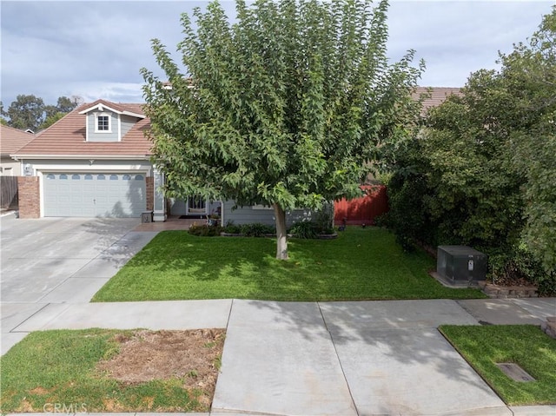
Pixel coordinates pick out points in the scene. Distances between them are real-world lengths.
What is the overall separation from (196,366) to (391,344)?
115 inches

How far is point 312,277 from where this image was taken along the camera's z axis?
9547 mm

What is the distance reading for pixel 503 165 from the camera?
7246 mm

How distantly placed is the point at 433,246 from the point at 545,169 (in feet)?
21.8

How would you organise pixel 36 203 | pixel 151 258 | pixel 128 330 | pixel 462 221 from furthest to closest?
pixel 36 203, pixel 151 258, pixel 462 221, pixel 128 330

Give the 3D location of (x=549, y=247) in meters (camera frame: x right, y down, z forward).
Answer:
(3.08, 0.45, 4.60)

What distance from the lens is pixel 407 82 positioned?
8.55 metres

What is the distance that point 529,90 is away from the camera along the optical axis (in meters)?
7.84

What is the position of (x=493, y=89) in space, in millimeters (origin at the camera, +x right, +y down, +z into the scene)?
(4445, -2461, 8375)

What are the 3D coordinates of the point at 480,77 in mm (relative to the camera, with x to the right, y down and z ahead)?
(4417, -2837, 8820)

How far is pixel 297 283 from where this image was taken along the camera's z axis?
9094 millimetres

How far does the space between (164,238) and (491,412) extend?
36.5 feet

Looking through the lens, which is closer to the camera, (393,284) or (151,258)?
(393,284)

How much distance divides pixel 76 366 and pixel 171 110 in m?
4.97

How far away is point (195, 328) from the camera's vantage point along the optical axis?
6637mm

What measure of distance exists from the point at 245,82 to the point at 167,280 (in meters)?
4.69

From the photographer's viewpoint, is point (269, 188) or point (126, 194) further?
point (126, 194)

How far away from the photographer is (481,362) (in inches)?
219

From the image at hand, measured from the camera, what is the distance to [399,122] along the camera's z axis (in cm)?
869

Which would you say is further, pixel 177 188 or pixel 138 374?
pixel 177 188

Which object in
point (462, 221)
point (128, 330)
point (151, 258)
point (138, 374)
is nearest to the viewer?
point (138, 374)

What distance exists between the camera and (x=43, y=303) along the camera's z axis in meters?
7.87

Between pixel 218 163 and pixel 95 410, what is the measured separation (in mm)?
5064
